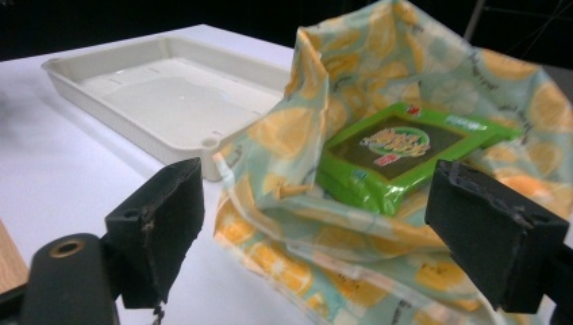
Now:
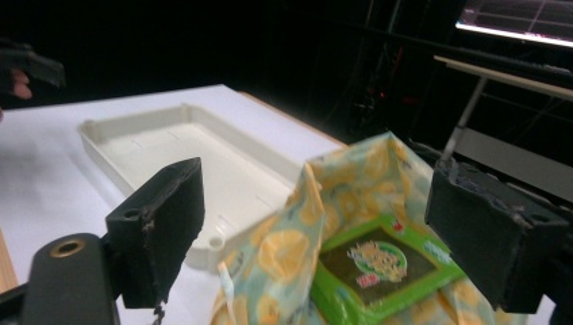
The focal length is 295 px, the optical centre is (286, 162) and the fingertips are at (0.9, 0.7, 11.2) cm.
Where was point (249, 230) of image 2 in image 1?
[245, 129]
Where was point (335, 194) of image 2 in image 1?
[339, 88]
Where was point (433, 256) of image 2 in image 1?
[457, 128]
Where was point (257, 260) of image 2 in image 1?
[256, 139]
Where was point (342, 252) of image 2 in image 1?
[354, 142]
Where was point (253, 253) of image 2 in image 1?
[252, 142]
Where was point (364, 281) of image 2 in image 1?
[382, 161]
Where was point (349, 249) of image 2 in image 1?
[361, 139]
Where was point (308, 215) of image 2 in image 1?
[310, 91]
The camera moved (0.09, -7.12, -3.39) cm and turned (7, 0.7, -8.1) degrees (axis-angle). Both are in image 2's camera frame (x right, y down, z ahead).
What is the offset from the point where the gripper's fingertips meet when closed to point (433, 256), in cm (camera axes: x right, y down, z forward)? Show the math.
Same point in image 1: (457, 128)
Lens distortion: small
Without the rotation = (457, 128) rotated by (-7, -0.7, 8.1) degrees = (452, 188)
Parallax in y = 188 - 256 = -68 px
Pixels from centre = 188 - 162 = 26 px
Depth = (focal length * move down - pixels from centre * move ahead) / parallax = (295 * (-7.12) - 26 * (-3.39)) / (-68) = (-2100.4 - (-88.14)) / (-68) = -2012.26 / (-68) = 29.6 cm
Right of the camera ~ 14.9 cm
Down from the camera ~ 9.6 cm
Offset = (right, down, depth) - fingertips = (14.9, 9.6, 29.6) - (0.9, 0.7, 11.2) = (14.0, 8.9, 18.4) cm
Between the fingers? no
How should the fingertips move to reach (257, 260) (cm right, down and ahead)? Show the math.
Same point in image 1: (256, 139)
Lens distortion: small
Without the rotation = (256, 139) rotated by (-7, -0.7, 8.1) degrees = (253, 171)
Parallax in y = 171 - 260 = -89 px
Pixels from centre = 171 - 162 = 9 px
Depth = (focal length * move down - pixels from centre * move ahead) / parallax = (295 * (-7.12) - 9 * (-3.39)) / (-89) = (-2100.4 - (-30.51)) / (-89) = -2069.89 / (-89) = 23.3 cm
Right of the camera = (x - centre x) * depth / focal length = (257 - 286) * 23.3 / 295 = -2.3 cm
Down from the camera = (y - centre y) * depth / focal length = (260 - 162) * 23.3 / 295 = 7.7 cm
Offset = (right, down, depth) - fingertips = (-2.3, 7.7, 23.3) - (0.9, 0.7, 11.2) = (-3.2, 7.0, 12.1) cm
Between the fingers? no
